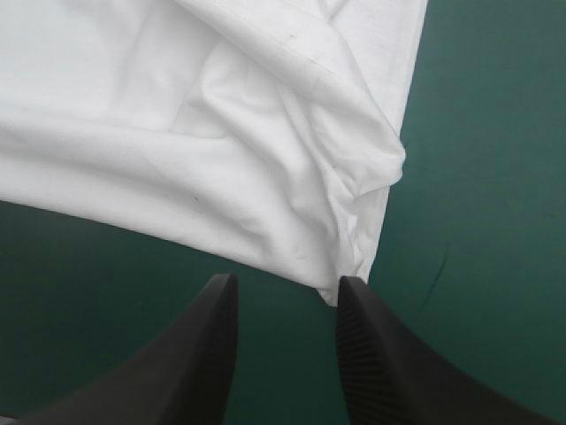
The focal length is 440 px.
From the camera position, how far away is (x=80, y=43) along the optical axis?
0.860 ft

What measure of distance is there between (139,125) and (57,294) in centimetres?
12.1

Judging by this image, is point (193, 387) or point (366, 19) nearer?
point (193, 387)

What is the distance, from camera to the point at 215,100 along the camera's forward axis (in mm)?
240

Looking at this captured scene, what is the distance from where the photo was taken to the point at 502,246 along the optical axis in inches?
9.58

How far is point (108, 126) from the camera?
0.252 meters

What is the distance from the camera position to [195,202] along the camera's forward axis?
25.5 centimetres

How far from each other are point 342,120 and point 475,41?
8.5 cm

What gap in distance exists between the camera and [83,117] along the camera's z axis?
0.264 metres

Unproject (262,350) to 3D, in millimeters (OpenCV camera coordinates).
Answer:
(-12, 96, 265)

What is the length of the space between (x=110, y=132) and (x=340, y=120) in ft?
0.417

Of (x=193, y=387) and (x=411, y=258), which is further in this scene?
(x=411, y=258)

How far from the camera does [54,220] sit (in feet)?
0.905

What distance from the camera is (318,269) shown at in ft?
0.813

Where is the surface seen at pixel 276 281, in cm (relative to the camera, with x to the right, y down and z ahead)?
(-0.4, 5.3, 26.0)

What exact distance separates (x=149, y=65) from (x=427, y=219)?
18.3 cm
